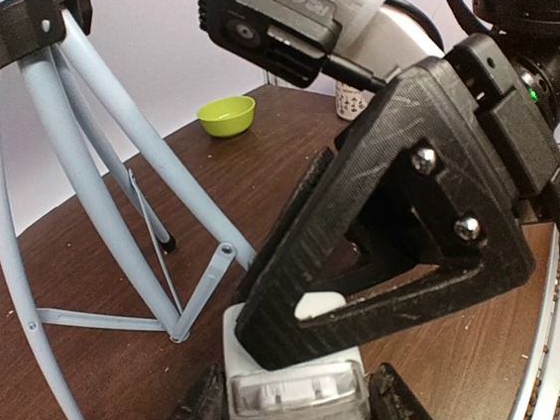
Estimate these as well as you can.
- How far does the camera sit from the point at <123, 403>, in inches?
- Approx. 10.1 in.
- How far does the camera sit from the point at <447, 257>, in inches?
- Approx. 3.3 in.
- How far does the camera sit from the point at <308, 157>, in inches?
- Approx. 20.9 in.
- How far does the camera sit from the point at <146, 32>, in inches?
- Approx. 22.3 in.
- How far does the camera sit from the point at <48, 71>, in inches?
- Approx. 5.1 in.
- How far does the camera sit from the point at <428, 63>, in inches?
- Approx. 2.8 in.
